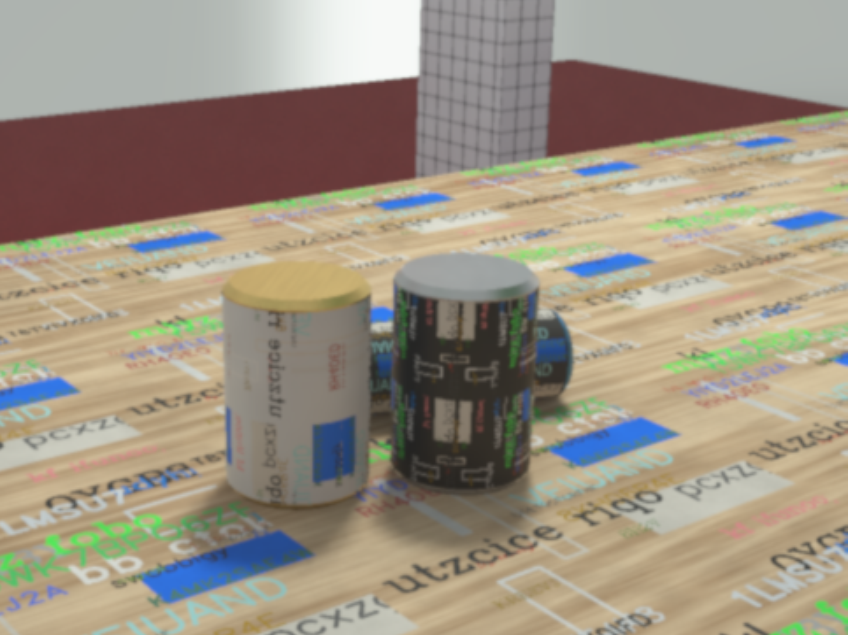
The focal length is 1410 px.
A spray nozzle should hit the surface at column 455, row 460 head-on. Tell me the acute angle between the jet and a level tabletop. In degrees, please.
0
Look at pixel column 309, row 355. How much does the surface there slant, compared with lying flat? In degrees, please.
90
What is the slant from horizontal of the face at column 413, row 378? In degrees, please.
90
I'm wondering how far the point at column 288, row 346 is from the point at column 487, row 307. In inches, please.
3.9
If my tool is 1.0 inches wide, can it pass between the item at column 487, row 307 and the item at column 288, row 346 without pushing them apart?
No
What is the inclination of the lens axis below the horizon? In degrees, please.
19
